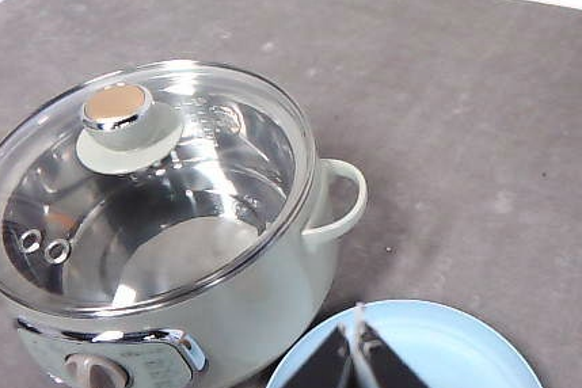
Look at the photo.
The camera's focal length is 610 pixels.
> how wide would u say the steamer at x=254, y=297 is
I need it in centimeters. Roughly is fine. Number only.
24
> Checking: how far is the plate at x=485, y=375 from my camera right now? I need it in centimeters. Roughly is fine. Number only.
45
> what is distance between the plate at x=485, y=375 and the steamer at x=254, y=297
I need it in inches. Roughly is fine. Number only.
7
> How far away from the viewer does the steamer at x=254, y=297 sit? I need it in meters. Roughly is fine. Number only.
0.40
